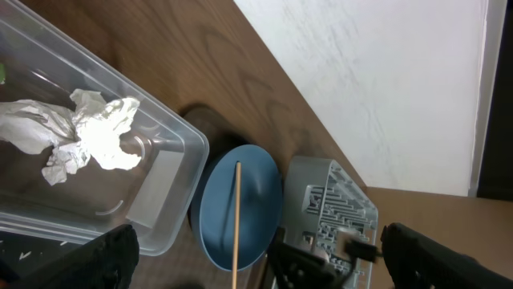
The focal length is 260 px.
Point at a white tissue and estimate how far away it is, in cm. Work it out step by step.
Position in the image: (40, 124)
Edge pixels: (17, 146), (130, 124)
Size in the image = sqrt((130 - 17)**2 + (146 - 124)**2) = 115 px
True size ~ 9.8 cm
Distance from the camera = focal length * true size / size in the image = 260 * 9.8 / 115 = 22.2 cm
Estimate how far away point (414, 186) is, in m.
1.00
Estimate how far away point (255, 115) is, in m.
0.52
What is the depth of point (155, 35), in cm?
34.8
